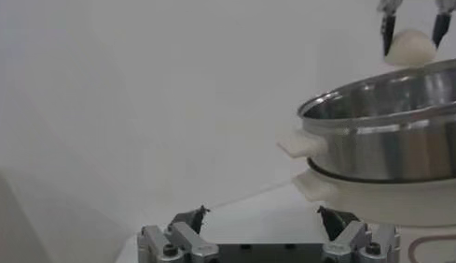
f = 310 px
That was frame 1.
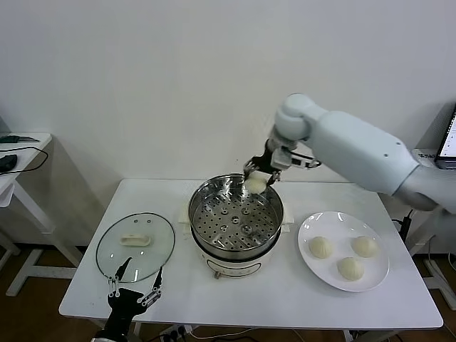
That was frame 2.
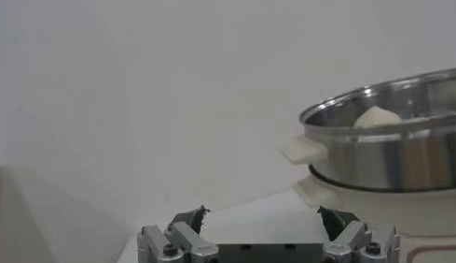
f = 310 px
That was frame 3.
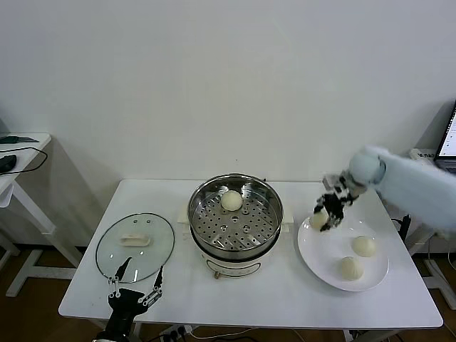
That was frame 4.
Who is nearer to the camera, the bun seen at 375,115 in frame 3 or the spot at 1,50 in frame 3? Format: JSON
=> {"estimate": "bun seen at 375,115 in frame 3"}
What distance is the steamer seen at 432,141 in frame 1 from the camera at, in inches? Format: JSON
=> {"estimate_in": 10.2}
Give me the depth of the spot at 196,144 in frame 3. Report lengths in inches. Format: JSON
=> {"estimate_in": 28.2}
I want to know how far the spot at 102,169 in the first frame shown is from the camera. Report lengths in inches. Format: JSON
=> {"estimate_in": 27.9}
